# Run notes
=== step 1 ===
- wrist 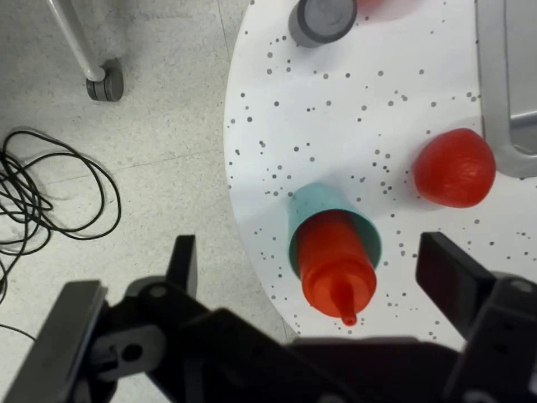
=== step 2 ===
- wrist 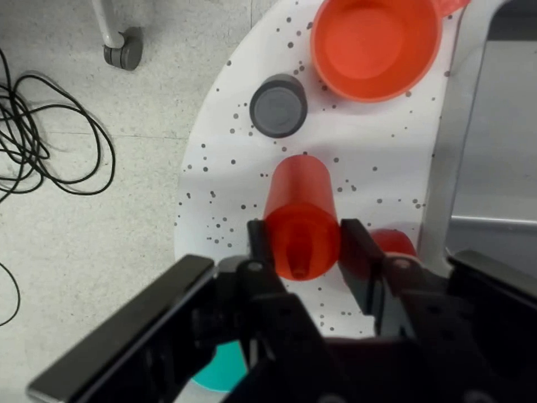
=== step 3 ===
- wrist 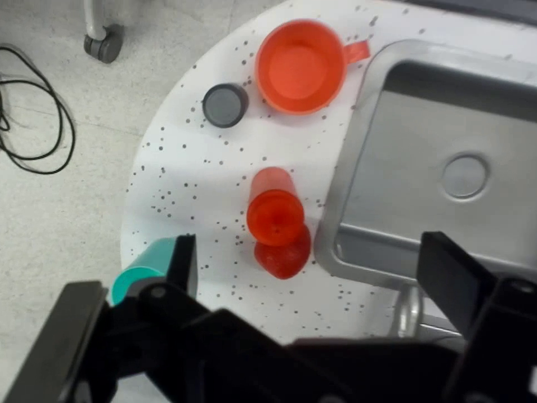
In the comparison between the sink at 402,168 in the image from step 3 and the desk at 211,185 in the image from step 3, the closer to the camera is the desk.
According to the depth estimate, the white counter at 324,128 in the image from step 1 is 26 centimetres from the camera.
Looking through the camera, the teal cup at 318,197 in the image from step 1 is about 24 centimetres away.
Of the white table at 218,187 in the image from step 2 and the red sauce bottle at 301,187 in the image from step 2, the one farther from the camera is the white table.
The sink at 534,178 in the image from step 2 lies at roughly 31 centimetres from the camera.
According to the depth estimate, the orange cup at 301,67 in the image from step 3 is 30 centimetres from the camera.
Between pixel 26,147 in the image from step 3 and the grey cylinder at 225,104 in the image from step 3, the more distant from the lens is pixel 26,147 in the image from step 3.
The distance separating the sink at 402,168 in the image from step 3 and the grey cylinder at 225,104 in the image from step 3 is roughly 19 centimetres.
